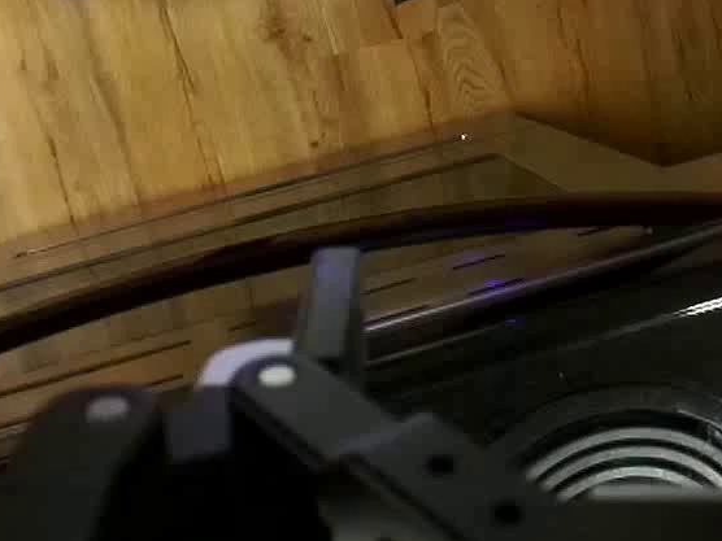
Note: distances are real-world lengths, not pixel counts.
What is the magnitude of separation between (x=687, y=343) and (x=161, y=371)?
0.318 meters

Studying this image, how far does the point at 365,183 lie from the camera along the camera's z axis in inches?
42.28

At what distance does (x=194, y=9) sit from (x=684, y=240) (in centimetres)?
95.9

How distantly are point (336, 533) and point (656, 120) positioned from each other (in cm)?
143.3

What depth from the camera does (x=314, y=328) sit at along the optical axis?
13.2 centimetres

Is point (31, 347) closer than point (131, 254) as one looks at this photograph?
Yes

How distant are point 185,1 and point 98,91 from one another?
0.583 feet

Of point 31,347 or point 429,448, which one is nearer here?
point 429,448

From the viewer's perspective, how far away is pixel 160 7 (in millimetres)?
1351

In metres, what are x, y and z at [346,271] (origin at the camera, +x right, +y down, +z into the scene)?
(-0.002, 0.000, 0.147)

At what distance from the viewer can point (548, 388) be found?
0.548 metres

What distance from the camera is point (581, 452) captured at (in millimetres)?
549

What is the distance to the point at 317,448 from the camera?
102 mm

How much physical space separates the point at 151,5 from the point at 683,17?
2.592 feet

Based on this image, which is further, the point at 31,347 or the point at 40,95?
the point at 40,95

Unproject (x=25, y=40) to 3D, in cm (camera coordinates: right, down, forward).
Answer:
(-46.4, -32.2, 135.2)

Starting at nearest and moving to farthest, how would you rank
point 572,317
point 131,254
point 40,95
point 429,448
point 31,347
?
point 429,448, point 572,317, point 31,347, point 131,254, point 40,95

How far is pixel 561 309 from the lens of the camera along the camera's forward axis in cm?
54.0

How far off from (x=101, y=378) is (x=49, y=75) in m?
0.862

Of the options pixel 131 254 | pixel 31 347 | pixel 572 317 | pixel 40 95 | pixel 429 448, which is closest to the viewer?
pixel 429 448

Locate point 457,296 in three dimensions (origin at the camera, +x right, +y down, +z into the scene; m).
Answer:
(0.060, 0.016, 0.588)

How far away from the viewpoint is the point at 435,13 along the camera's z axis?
1377mm

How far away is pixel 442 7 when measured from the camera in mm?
1376
